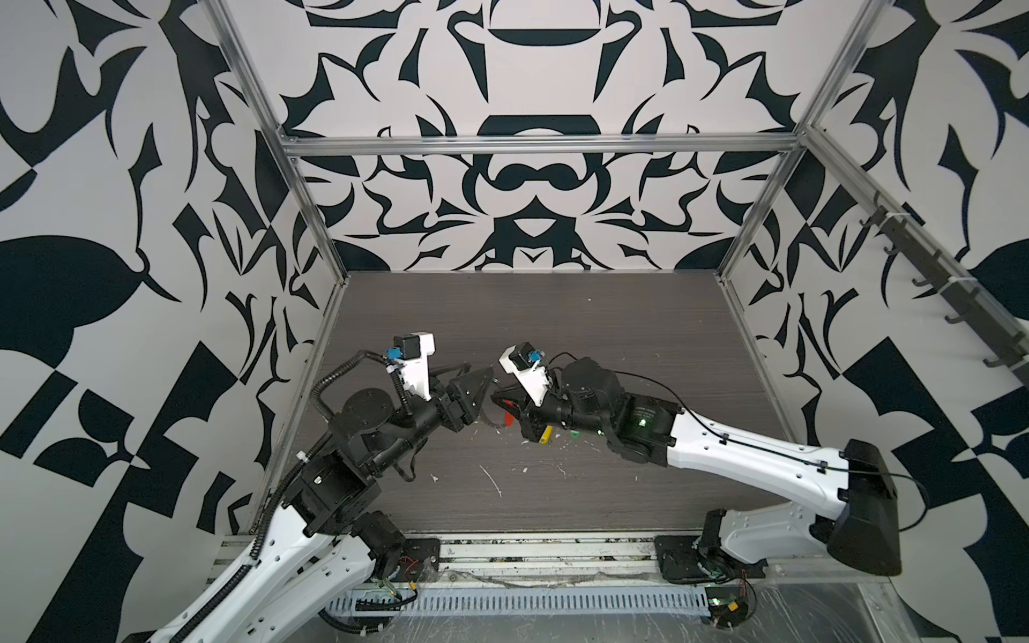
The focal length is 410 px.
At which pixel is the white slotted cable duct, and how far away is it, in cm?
(672, 599), 71.6 cm
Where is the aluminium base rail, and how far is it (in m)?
(471, 561), 0.763 m
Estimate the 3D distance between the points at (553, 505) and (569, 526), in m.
0.05
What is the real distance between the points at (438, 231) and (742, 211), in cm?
84.9
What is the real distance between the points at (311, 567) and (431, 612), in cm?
24.4
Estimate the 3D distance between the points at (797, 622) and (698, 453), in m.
0.49
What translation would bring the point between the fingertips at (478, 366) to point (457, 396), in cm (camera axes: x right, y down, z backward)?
-2.4, 3.3, 6.3
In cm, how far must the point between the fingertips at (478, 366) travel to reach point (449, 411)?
10.6
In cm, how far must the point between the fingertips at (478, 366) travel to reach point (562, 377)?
15.8
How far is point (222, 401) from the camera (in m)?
0.78
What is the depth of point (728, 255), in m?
1.22
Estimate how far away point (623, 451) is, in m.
0.53
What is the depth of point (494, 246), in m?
1.21
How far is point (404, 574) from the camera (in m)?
0.73
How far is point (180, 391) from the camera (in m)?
0.67
